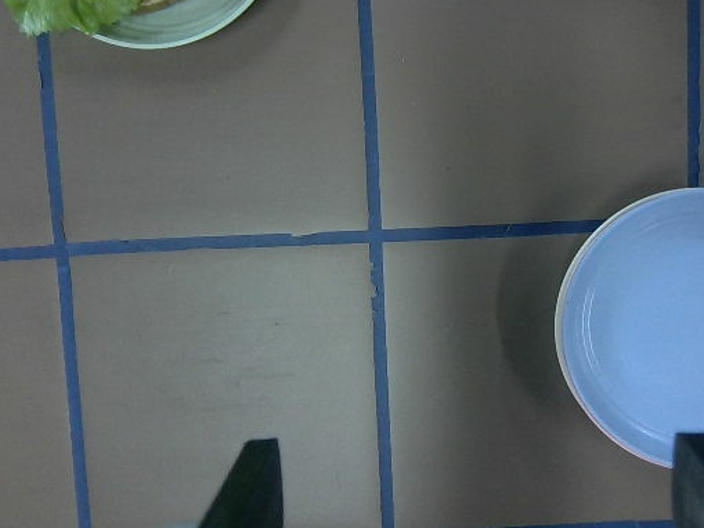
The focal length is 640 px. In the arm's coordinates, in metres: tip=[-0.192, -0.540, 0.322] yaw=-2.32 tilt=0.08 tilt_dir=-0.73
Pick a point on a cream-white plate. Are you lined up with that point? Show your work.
Cream-white plate: at (199, 17)
Where the gripper would land: (443, 280)
Gap right in the image: about -0.177 m
Gap up in the image: about 0.202 m
Image right, in the arm's axes = (cos(yaw), sin(yaw)) = (cos(-2.32), sin(-2.32)) = (-0.681, -0.732)
Image up, in the arm's axes = (-sin(yaw), cos(yaw)) = (0.732, -0.681)
Move = gap right * image right + gap up * image up = -0.177 * (-0.681, -0.732) + 0.202 * (0.732, -0.681) = (0.268, -0.008) m
Goal = tip + move = (-0.192, -0.540) + (0.268, -0.008) = (0.076, -0.548) m
Length of the move = sqrt(0.268^2 + (-0.008)^2) = 0.268 m
Lined up (within 0.02 m)? 0.268 >= 0.02, so no
